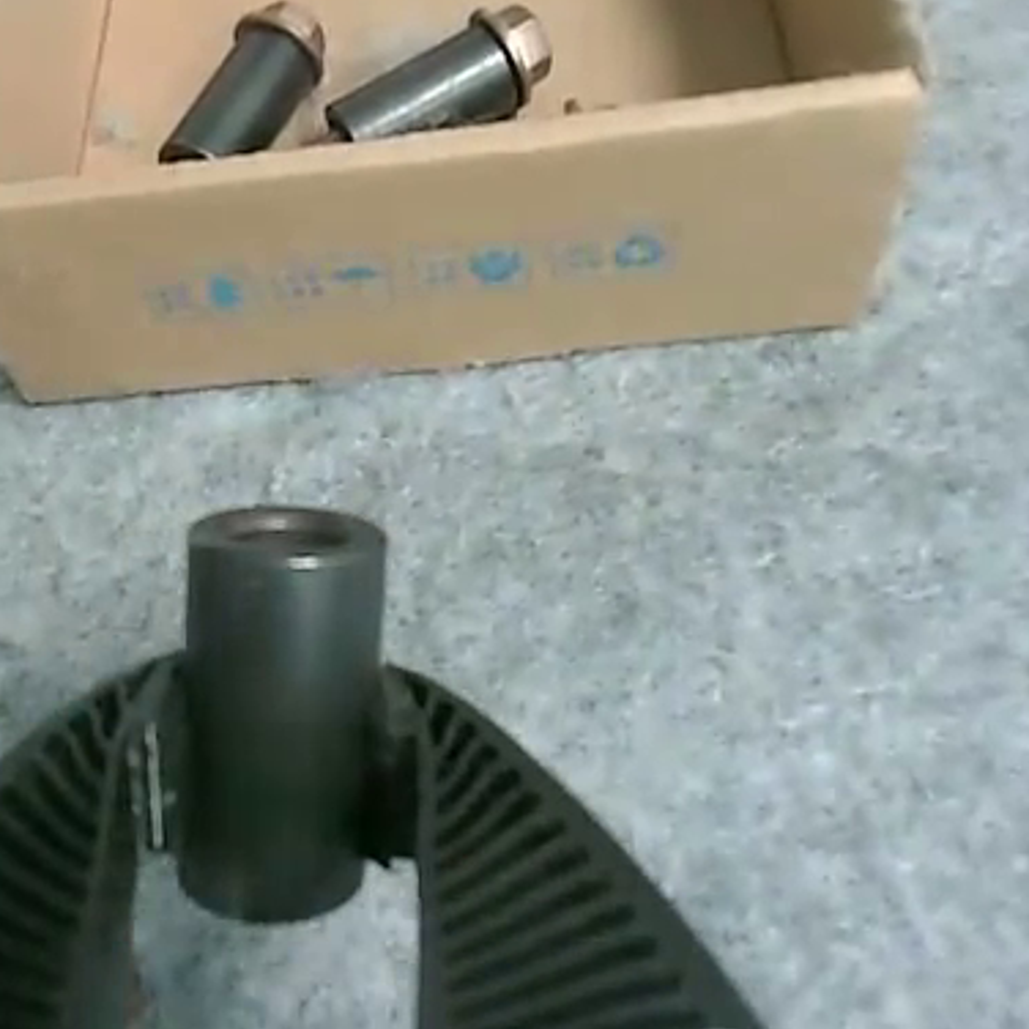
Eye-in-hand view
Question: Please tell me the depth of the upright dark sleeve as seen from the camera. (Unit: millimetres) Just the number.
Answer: 108

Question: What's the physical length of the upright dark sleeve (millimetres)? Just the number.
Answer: 37

